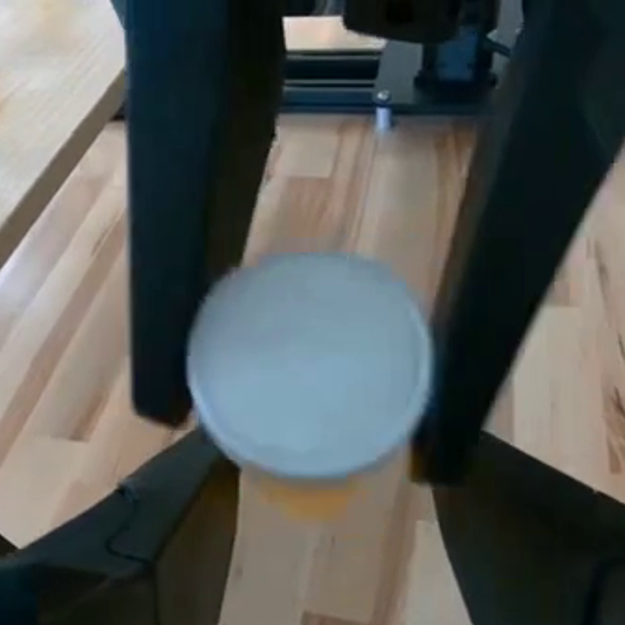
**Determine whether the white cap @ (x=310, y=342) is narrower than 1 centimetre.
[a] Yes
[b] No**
b

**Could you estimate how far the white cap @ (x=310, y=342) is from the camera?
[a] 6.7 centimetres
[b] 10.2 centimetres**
a

